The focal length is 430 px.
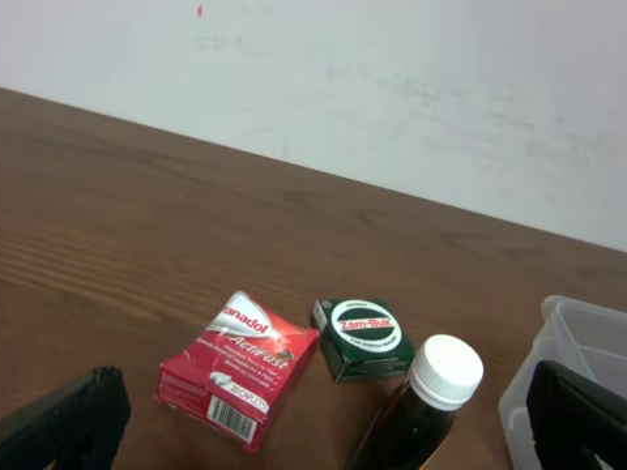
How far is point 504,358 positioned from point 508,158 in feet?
1.08

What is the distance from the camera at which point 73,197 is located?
0.44m

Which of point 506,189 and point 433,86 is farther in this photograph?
point 506,189

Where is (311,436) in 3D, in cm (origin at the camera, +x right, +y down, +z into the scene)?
(-0.1, 13.2, 27.5)

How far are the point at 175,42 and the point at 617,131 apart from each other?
0.61 m

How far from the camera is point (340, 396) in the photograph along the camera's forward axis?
1.010ft

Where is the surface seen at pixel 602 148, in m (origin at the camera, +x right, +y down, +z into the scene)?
(0.405, -0.122, 0.584)

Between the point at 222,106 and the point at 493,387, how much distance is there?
0.49m

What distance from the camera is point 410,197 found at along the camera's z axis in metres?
0.64

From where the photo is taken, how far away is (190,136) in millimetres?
635

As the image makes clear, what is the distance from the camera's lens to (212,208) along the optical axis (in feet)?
1.59

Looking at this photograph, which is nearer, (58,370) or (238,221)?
(58,370)

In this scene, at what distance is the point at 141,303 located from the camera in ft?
1.11

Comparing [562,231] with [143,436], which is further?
[562,231]

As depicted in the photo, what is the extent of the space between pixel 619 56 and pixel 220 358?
1.959 feet

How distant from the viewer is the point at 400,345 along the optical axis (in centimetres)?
32.9

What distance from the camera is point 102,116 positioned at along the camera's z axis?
0.62 meters

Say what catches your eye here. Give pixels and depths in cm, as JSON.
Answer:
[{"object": "red packet", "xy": [239, 370], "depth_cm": 25.9}, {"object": "tin", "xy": [362, 337], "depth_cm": 32.5}, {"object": "bottle", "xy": [439, 393], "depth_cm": 19.0}]
